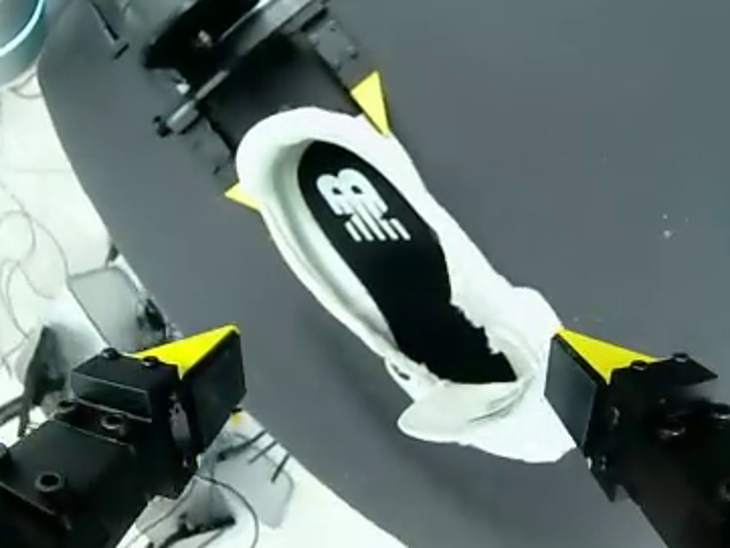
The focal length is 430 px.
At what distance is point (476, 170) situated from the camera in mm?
282

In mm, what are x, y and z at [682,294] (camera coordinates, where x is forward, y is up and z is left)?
(285, -31, -258)

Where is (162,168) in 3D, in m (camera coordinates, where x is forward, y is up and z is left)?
(0.306, 0.076, 0.162)

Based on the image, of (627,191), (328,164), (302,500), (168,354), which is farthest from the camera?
(302,500)

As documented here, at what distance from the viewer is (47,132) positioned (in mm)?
1115

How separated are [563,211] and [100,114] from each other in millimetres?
386

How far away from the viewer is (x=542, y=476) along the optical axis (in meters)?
0.328

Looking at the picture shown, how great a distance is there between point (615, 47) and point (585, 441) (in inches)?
11.72

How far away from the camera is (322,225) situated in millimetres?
263

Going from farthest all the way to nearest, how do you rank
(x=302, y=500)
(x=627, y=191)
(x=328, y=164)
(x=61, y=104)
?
1. (x=302, y=500)
2. (x=61, y=104)
3. (x=627, y=191)
4. (x=328, y=164)

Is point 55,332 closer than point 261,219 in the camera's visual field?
No

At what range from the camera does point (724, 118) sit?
250 mm

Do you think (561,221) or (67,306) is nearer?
(561,221)

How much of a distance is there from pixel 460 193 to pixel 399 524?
30.2 cm

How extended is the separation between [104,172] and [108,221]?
41mm

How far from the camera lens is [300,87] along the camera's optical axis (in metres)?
0.282

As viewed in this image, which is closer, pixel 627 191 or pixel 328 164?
pixel 328 164

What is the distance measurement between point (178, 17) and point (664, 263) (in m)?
0.365

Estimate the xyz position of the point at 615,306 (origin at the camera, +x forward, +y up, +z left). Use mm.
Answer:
(292, -33, -191)

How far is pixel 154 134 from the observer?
0.301m

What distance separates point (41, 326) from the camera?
2.729ft

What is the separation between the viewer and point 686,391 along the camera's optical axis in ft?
0.217

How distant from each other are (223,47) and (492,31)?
0.187 meters
